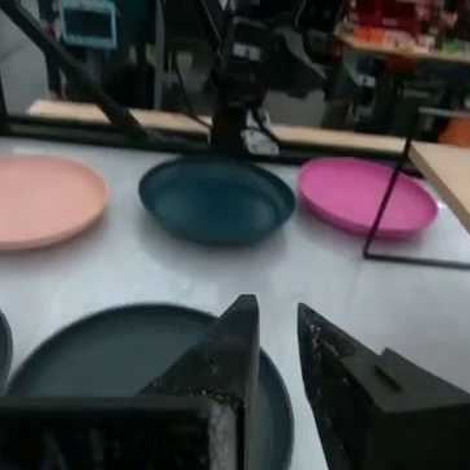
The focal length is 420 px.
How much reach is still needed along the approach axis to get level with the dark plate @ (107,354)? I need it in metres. 0.184 m
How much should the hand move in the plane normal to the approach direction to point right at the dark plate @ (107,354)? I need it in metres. 0.108 m to the left; 0.150 m down
